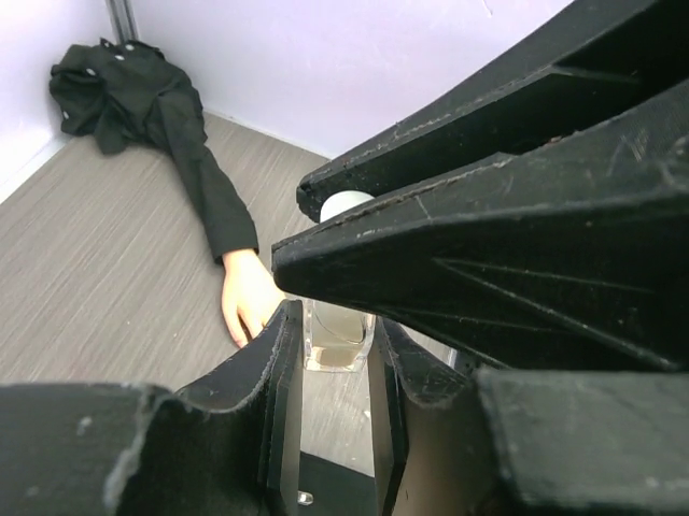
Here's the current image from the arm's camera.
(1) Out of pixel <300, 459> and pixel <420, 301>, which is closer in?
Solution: pixel <420, 301>
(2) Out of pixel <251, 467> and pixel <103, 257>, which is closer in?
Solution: pixel <251, 467>
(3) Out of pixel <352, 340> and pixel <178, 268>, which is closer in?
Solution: pixel <352, 340>
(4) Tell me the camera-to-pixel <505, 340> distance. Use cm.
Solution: 9.0 centimeters
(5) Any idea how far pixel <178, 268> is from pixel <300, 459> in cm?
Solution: 31.8 centimeters
